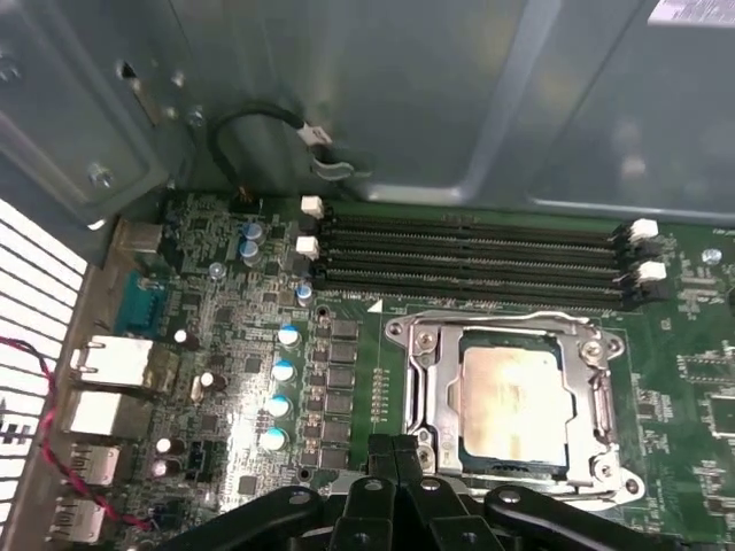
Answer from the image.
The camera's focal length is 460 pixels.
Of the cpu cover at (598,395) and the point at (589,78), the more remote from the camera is the cpu cover at (598,395).
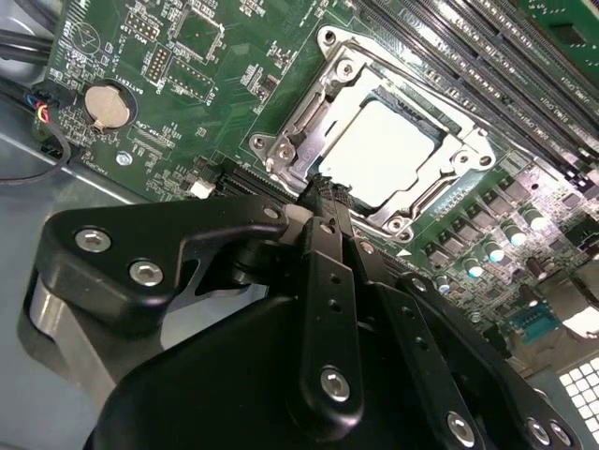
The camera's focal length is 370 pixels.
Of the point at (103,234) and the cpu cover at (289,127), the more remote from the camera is the cpu cover at (289,127).
